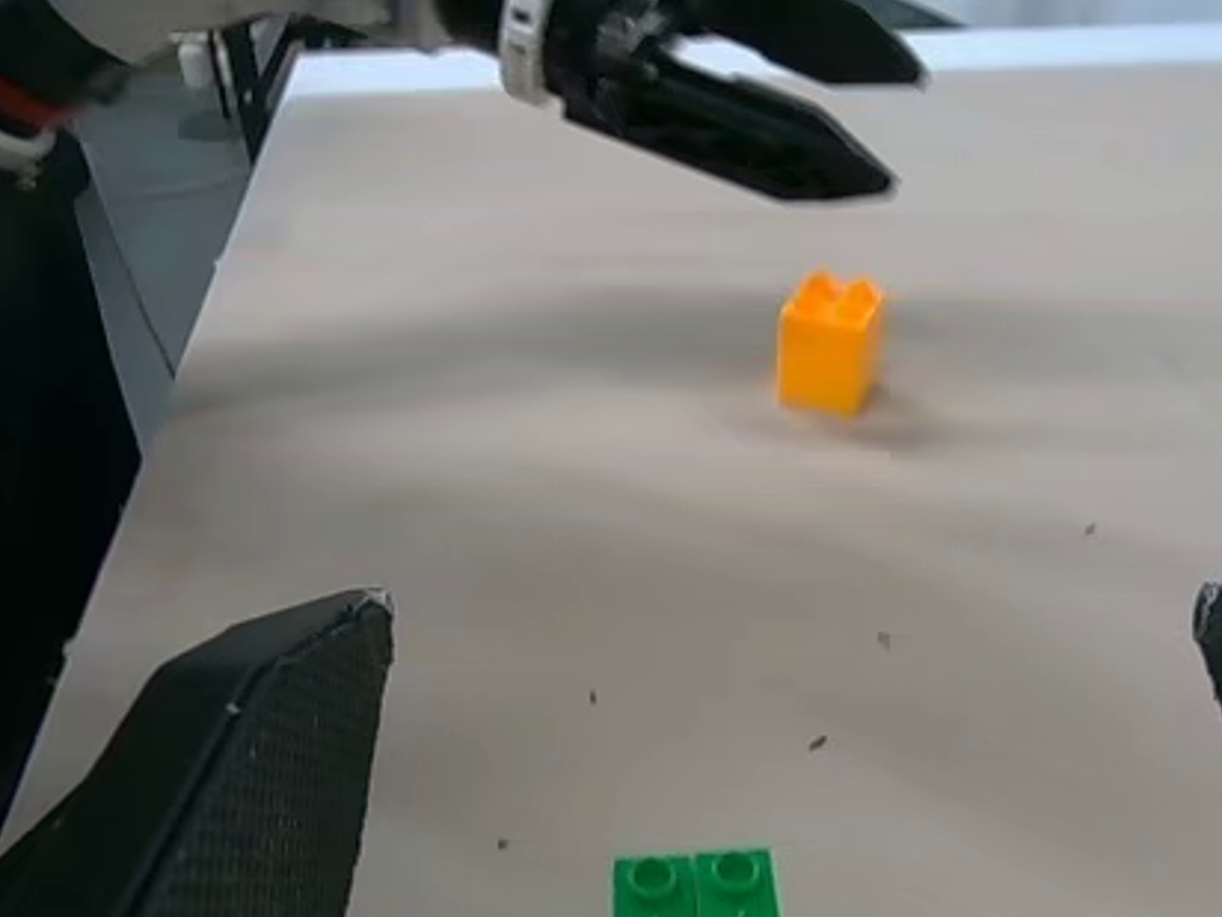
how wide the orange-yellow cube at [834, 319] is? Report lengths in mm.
About 33 mm across.
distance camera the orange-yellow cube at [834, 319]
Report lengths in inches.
Somewhere near 16.0 in.
